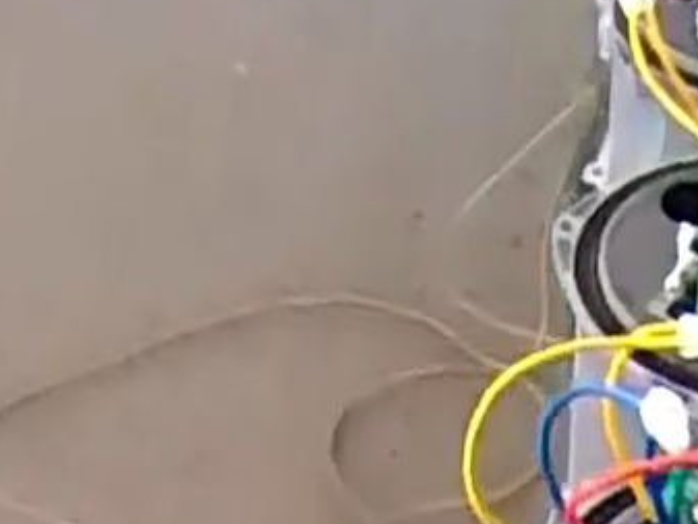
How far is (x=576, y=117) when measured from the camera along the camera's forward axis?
7.155ft

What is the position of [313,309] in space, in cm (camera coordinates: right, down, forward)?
(-5.0, 6.8, 219.1)

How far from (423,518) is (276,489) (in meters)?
0.185

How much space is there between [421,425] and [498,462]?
118 mm

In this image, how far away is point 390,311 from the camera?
213.2 centimetres

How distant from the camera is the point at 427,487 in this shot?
1886 mm

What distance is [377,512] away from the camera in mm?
1872

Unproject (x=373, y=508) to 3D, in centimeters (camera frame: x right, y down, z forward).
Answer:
(3.0, 30.0, 187.4)

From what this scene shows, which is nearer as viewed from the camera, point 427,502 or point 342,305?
point 427,502

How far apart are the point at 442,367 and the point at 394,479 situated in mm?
169

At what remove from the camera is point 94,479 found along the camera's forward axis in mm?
2095

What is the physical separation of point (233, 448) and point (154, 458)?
4.32 inches

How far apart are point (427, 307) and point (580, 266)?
5.089 feet

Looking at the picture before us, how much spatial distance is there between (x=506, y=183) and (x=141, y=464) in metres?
0.907

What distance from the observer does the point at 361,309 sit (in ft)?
7.087

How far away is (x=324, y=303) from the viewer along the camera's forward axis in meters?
2.188

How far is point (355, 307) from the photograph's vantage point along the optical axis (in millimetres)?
2162

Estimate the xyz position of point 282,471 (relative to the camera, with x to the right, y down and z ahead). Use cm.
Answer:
(-8.3, 26.3, 192.9)

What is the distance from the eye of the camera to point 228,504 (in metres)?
1.893
